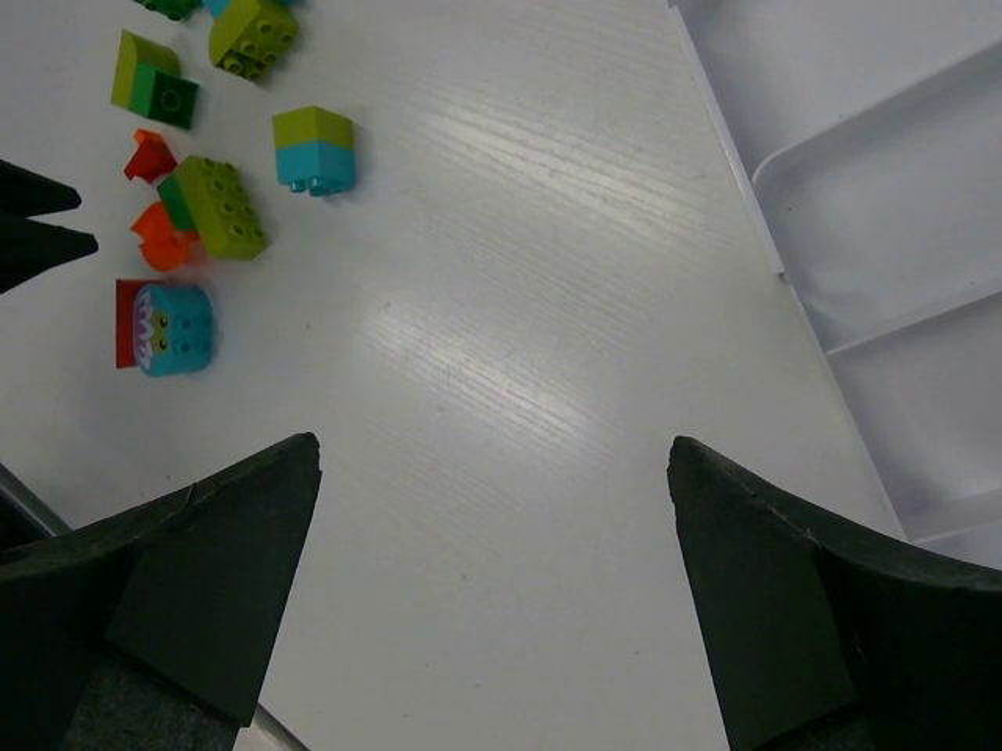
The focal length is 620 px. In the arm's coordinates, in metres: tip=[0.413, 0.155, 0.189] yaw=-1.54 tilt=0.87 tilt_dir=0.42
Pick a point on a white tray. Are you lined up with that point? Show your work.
White tray: at (854, 149)
Spot straight below the gripper: (650, 381)
Offset right in the picture ≈ 0.085 m
Offset up in the picture ≈ 0.102 m
Picture right, in the arm's axes = (cos(yaw), sin(yaw)) = (cos(-1.54), sin(-1.54)) = (0.031, -1.000)
Picture up, in the arm's axes = (-sin(yaw), cos(yaw)) = (1.000, 0.031)
Move = offset right · picture right + offset up · picture up = 0.085 · (0.031, -1.000) + 0.102 · (1.000, 0.031) = (0.105, -0.082) m
New position = tip + move = (0.413, 0.155) + (0.105, -0.082) = (0.518, 0.073) m
Length of the move = √(0.105² + (-0.082)²) = 0.133 m
Lined up (within 0.02 m)? 0.133 ≥ 0.02, so no
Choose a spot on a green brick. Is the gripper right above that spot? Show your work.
Green brick: at (224, 215)
Spot straight below the gripper: (650, 381)
Offset right in the picture ≈ -0.256 m
Offset up in the picture ≈ 0.096 m
Picture right, in the arm's axes = (cos(yaw), sin(yaw)) = (cos(-1.54), sin(-1.54)) = (0.031, -1.000)
Picture up, in the arm's axes = (-sin(yaw), cos(yaw)) = (1.000, 0.031)
Move = offset right · picture right + offset up · picture up = -0.256 · (0.031, -1.000) + 0.096 · (1.000, 0.031) = (0.088, 0.259) m
New position = tip + move = (0.413, 0.155) + (0.088, 0.259) = (0.501, 0.414) m
Length of the move = √(0.088² + 0.259²) = 0.274 m
Lined up (within 0.02 m)? 0.274 ≥ 0.02, so no
